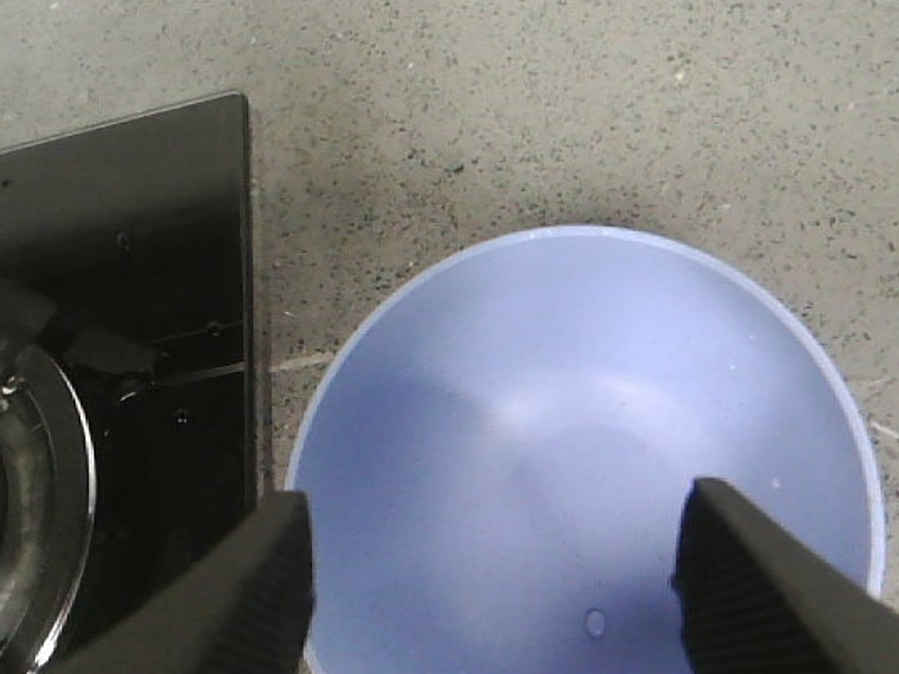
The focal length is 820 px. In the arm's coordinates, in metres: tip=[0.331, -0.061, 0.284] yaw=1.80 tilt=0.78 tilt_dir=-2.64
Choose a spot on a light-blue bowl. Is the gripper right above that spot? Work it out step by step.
Light-blue bowl: at (512, 430)
Spot straight below the gripper: (634, 602)
Offset right in the picture ~ -0.036 m
Offset up in the picture ~ 0.058 m
Picture right, in the arm's axes = (cos(yaw), sin(yaw)) = (cos(1.80), sin(1.80)) = (-0.227, 0.974)
Picture up, in the arm's axes = (-sin(yaw), cos(yaw)) = (-0.974, -0.227)
Move = offset right * picture right + offset up * picture up = -0.036 * (-0.227, 0.974) + 0.058 * (-0.974, -0.227) = (-0.048, -0.048) m
Target = tip + move = (0.331, -0.061) + (-0.048, -0.048) = (0.283, -0.109) m
Length of the move = sqrt((-0.048)**2 + (-0.048)**2) = 0.068 m
Lined up (within 0.02 m)? 0.068 >= 0.02, so no
